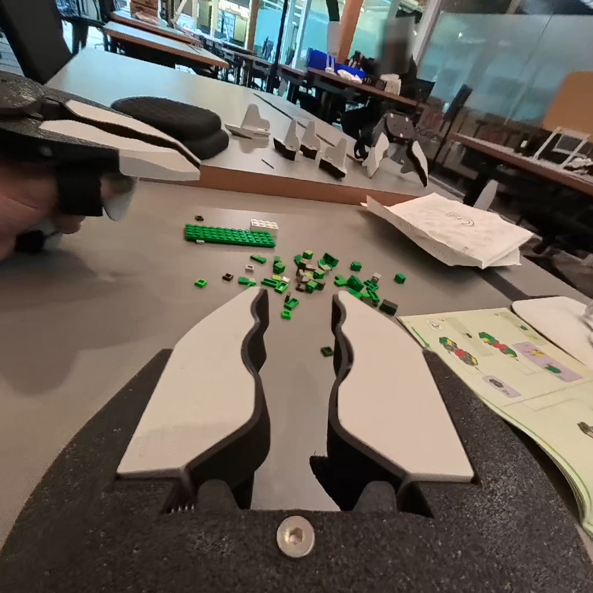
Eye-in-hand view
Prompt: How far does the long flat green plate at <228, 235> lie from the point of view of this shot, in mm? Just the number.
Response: 352

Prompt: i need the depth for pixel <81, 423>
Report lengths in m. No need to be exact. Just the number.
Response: 0.16

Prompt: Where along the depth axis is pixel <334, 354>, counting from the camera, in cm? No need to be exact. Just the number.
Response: 25

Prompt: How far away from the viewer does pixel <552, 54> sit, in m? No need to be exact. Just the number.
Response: 3.52

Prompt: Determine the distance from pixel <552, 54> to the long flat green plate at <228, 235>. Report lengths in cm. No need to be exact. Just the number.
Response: 488

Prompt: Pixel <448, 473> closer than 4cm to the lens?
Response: no

